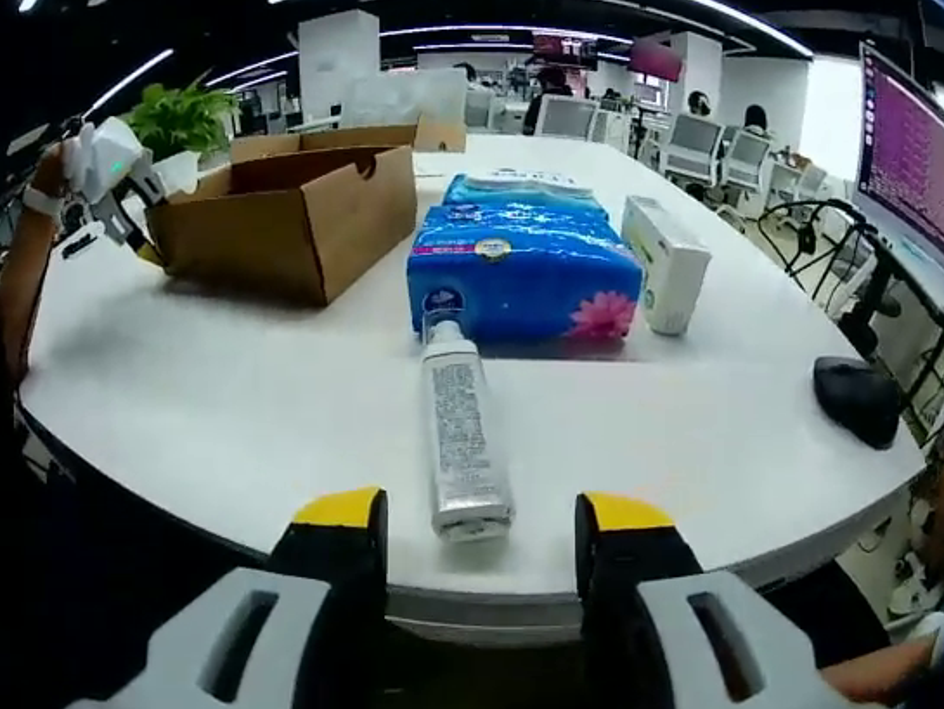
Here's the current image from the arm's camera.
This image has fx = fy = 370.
If the gripper traveled in a straight line from the camera to each object, which trip would be longer, the blue pack or the bottle seen at (x=463, y=437)?

The blue pack

If detections are sorted by top-left-origin y in descending order, which comes first, the bottle seen at (x=463, y=437) or the blue pack?

The bottle

